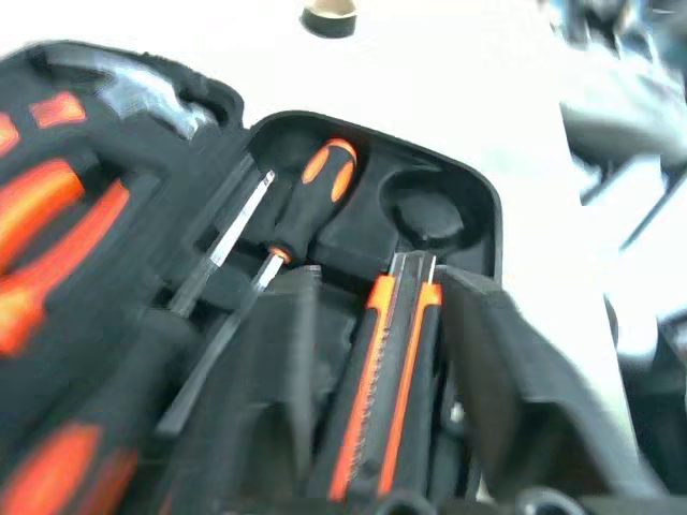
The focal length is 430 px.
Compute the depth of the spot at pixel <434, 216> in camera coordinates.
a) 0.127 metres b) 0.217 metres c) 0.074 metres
b) 0.217 metres
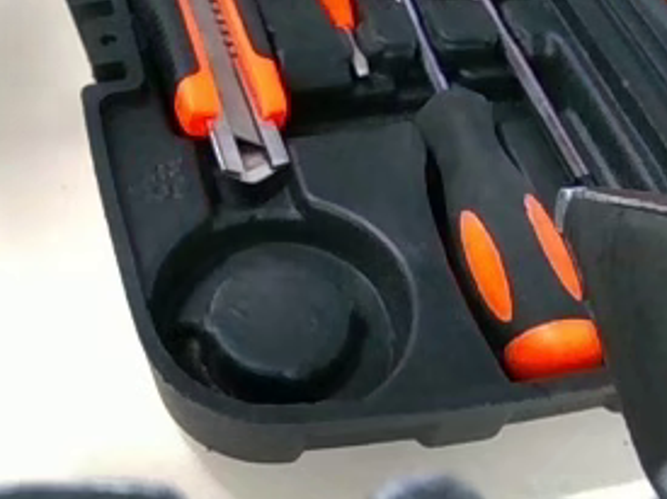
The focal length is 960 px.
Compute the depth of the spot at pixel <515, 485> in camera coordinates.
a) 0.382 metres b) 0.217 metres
b) 0.217 metres
